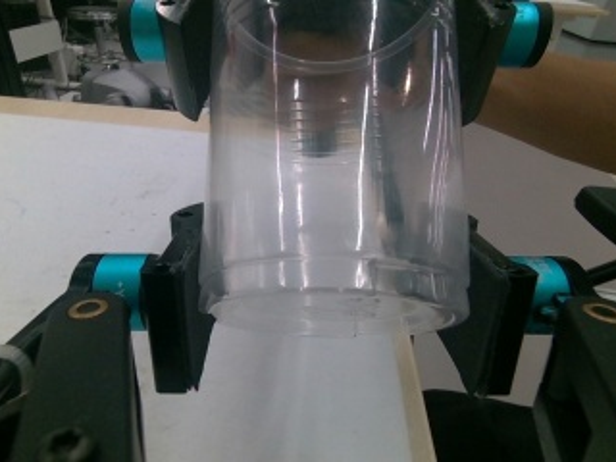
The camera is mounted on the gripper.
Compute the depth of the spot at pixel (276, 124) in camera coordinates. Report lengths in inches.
3.2 in.
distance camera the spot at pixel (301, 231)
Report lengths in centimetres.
7.7 cm.
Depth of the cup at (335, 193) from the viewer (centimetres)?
7.8 cm.
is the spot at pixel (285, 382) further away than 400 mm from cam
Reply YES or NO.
NO.
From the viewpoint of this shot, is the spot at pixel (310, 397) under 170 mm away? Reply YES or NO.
NO.
